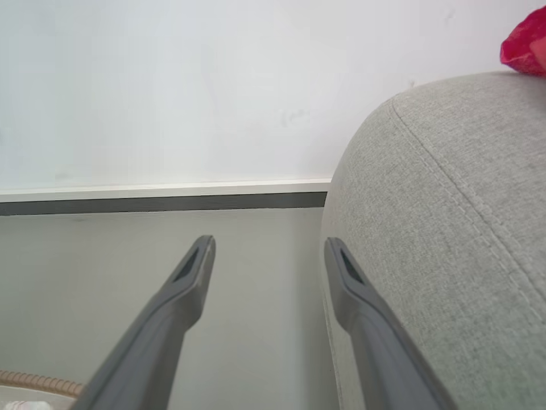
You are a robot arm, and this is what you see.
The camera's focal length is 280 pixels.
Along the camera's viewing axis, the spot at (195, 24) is 42 cm out.
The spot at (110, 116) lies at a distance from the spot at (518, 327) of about 60 cm.
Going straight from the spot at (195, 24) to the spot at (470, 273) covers 47 cm.
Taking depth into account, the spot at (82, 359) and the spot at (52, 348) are 6 cm apart.
